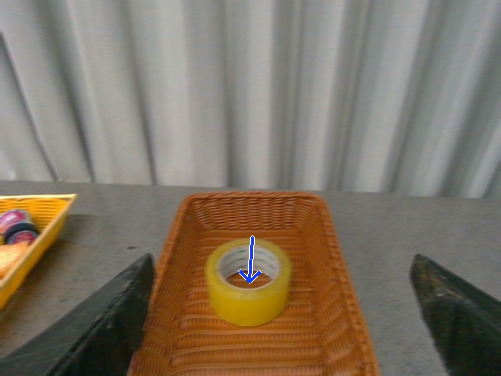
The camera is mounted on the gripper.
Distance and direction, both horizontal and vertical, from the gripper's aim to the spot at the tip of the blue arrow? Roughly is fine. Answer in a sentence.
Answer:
Aiming the tool tip at the spot at the tip of the blue arrow without moving forward requires 1 cm left and 27 cm down.
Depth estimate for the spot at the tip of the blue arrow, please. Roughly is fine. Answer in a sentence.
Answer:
The distance from the camera to the spot at the tip of the blue arrow comes out to 45 cm.
